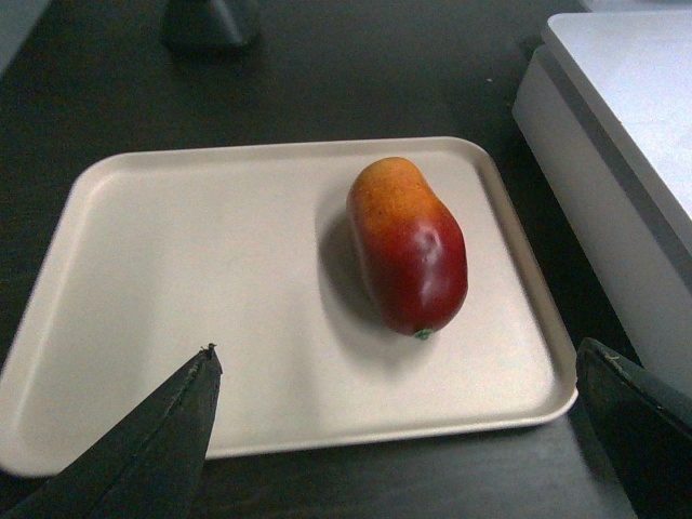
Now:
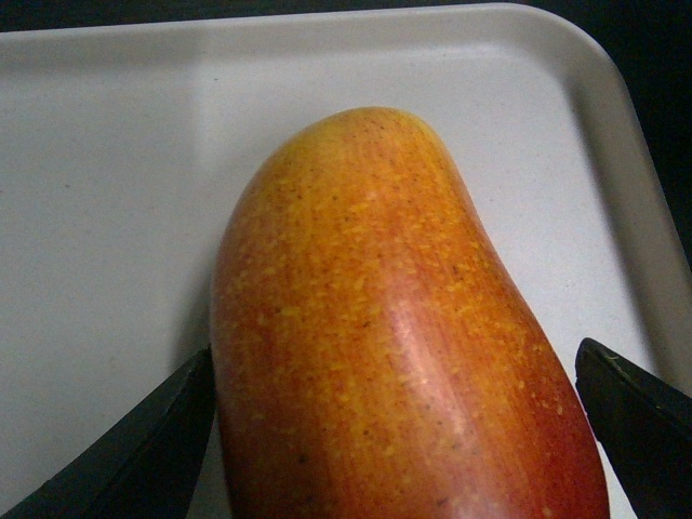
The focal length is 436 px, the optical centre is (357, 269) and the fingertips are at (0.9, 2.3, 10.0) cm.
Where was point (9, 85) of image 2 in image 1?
[254, 162]
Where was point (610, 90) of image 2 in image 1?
[490, 168]
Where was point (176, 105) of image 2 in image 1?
[314, 171]
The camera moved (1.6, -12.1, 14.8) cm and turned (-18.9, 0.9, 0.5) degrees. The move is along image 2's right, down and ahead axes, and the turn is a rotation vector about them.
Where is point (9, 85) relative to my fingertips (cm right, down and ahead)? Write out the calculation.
Same point in image 1: (254, 162)
Lens distortion: small
With the camera's turn undone = (254, 162) rotated by (18.9, -0.9, -0.5) degrees = (228, -11)
Disparity in x = 228 - 9 = 219 px
Pixels from centre = 228 - 357 = -129 px
Depth = (focal length · move right - pixels from centre · move ahead) / disparity = (436 · 1.6 - (-129) · 14.8) / 219 = (697.6 - (-1909.2)) / 219 = 2606.8 / 219 = 11.9 cm
Right of the camera = (x - centre x) · depth / focal length = (9 - 357) · 11.9 / 436 = -9.5 cm
Down from the camera = (y - centre y) · depth / focal length = (85 - 269) · 11.9 / 436 = -5.0 cm
Offset = (right, down, depth) - fingertips = (-9.5, -5.0, 11.9) - (0.9, 2.3, 10.0) = (-10.4, -7.3, 1.9) cm
Between the fingers? no
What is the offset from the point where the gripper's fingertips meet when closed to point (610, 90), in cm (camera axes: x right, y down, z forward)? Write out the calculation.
Same point in image 1: (490, 168)
Lens distortion: small
With the camera's turn undone = (490, 168) rotated by (18.9, -0.9, -0.5) degrees = (500, -3)
Disparity in x = 500 - 610 = -110 px
Pixels from centre = 500 - 357 = 143 px
Depth = (focal length · move right - pixels from centre · move ahead) / disparity = (436 · 1.6 - 143 · 14.8) / (-110) = (697.6 - 2116.4) / (-110) = -1418.8 / (-110) = 12.9 cm
Right of the camera = (x - centre x) · depth / focal length = (610 - 357) · 12.9 / 436 = 7.5 cm
Down from the camera = (y - centre y) · depth / focal length = (90 - 269) · 12.9 / 436 = -5.3 cm
Offset = (right, down, depth) - fingertips = (7.5, -5.3, 12.9) - (0.9, 2.3, 10.0) = (6.6, -7.6, 2.9) cm
Between the fingers? no
